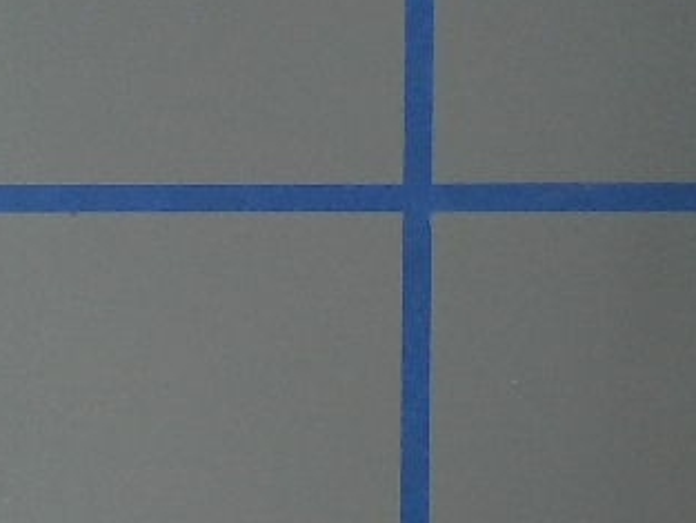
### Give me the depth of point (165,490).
About 0.359 meters

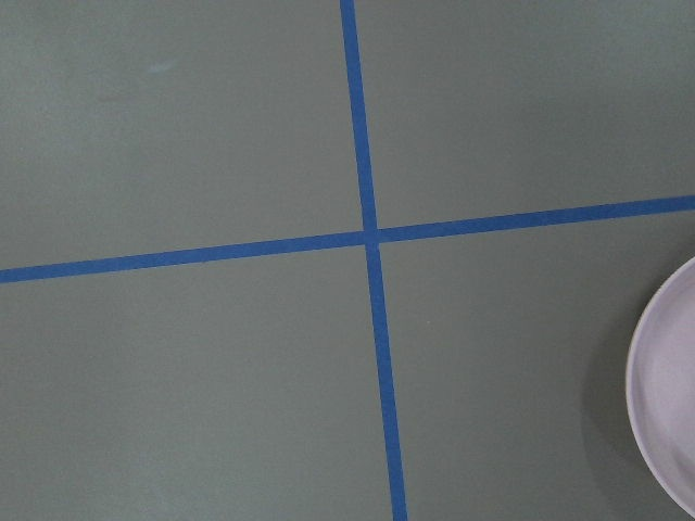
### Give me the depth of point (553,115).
About 0.352 meters

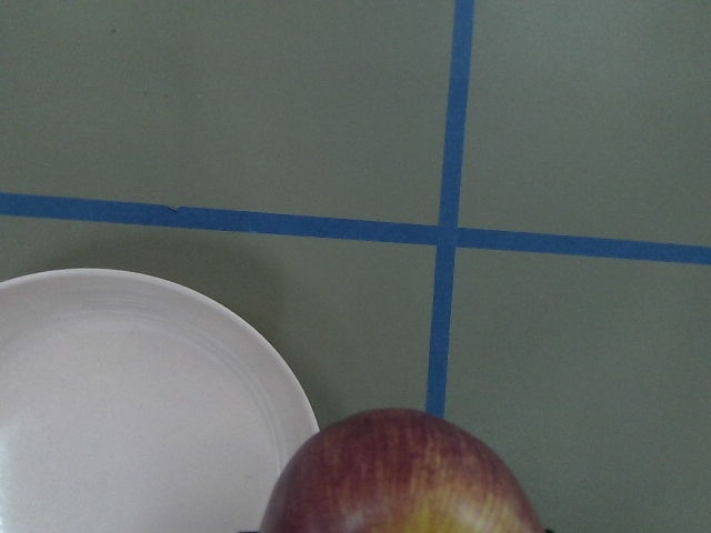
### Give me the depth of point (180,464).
About 0.243 meters

